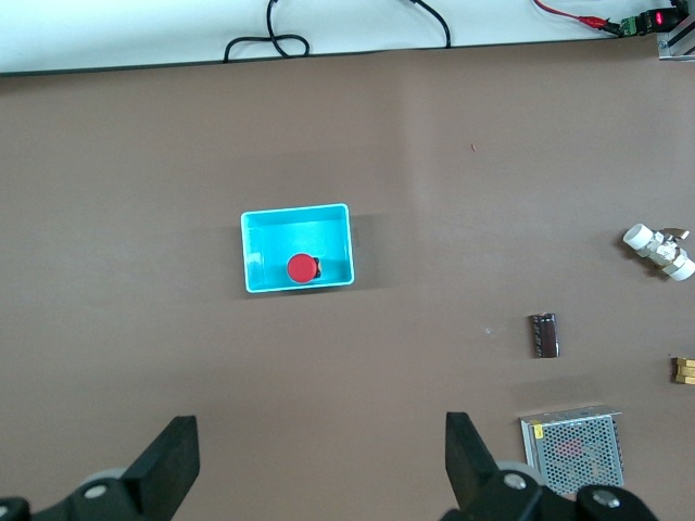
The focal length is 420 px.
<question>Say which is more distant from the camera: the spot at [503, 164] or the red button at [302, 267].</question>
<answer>spot at [503, 164]</answer>
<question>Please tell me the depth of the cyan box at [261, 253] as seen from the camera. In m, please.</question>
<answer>0.628</answer>
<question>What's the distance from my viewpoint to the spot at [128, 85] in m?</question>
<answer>0.646</answer>
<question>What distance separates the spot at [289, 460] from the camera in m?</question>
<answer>0.613</answer>
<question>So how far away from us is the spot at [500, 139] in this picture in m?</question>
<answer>0.633</answer>
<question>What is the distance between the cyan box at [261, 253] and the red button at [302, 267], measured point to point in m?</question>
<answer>0.111</answer>
